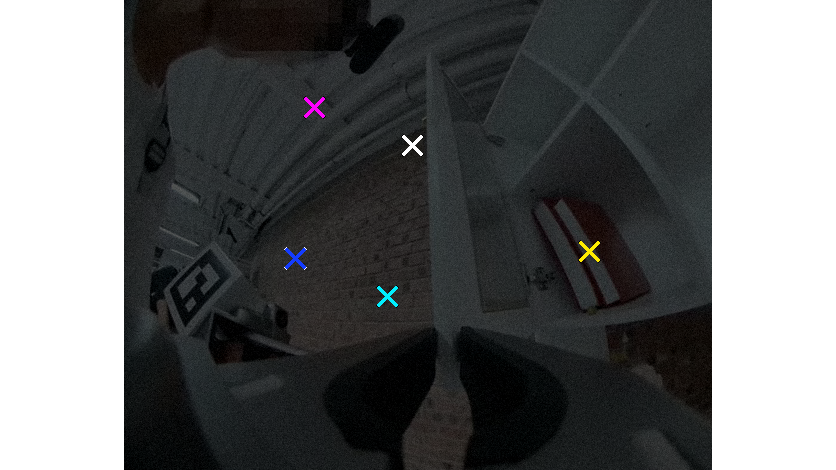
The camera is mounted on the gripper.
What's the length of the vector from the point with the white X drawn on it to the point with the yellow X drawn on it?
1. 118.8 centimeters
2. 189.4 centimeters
1.
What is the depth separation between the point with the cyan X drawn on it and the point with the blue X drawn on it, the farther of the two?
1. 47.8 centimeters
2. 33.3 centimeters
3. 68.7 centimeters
3.
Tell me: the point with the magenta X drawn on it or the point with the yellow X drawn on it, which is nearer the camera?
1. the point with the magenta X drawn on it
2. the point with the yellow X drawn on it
2.
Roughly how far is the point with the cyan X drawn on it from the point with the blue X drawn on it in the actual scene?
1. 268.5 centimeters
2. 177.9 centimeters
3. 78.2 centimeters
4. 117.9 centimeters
4.
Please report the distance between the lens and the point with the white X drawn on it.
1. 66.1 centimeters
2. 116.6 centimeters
2.
